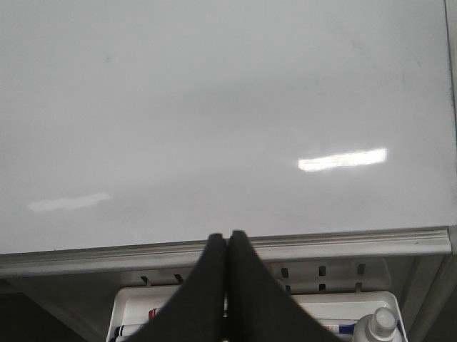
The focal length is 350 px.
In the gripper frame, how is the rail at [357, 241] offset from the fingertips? Right by 9.3cm; down by 7.3cm; forward by 12.1cm
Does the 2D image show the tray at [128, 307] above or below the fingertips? Below
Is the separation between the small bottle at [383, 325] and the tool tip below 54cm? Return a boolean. True
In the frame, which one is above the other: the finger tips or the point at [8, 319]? The finger tips
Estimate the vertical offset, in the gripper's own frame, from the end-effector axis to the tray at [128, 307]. Down by 24.4cm
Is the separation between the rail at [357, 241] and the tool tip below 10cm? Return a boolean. False
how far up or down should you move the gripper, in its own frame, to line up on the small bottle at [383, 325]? Down by 14.5cm
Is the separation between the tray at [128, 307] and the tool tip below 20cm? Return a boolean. False
